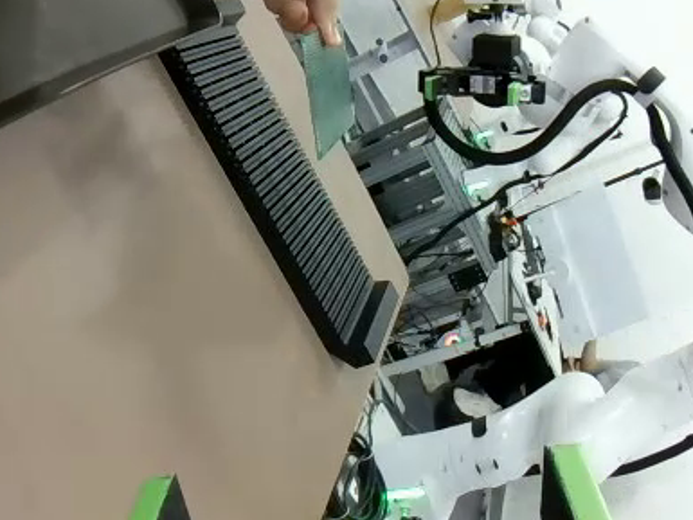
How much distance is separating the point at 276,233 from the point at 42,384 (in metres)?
0.381

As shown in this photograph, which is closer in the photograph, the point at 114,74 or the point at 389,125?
the point at 114,74

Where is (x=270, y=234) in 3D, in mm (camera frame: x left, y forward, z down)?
(87, 749, -29)

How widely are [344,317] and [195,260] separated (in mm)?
254

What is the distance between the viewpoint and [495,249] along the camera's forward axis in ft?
8.917

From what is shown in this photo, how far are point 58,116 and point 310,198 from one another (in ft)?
1.303

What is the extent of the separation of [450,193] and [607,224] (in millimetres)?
687

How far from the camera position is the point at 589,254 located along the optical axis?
8.536 ft

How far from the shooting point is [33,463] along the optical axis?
377 mm

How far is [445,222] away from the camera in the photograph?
2701 mm

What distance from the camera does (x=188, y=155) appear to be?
0.668 m

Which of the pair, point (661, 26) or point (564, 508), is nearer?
point (564, 508)

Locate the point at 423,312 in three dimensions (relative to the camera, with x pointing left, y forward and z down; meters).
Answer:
(-0.377, 3.149, 0.251)

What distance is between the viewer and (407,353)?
3.172 meters

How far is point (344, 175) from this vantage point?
3.395 ft

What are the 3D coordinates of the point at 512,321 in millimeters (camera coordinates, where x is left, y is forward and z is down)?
(-752, 2890, 271)

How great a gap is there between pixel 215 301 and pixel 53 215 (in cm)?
19.9

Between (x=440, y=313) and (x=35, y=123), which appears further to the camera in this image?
(x=440, y=313)

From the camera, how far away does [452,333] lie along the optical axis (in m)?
3.111

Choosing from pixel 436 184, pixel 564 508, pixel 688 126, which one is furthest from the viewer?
pixel 436 184

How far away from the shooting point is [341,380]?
79.9 centimetres

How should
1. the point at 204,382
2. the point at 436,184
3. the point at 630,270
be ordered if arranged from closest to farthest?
the point at 204,382 → the point at 630,270 → the point at 436,184

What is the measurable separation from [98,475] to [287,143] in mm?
542
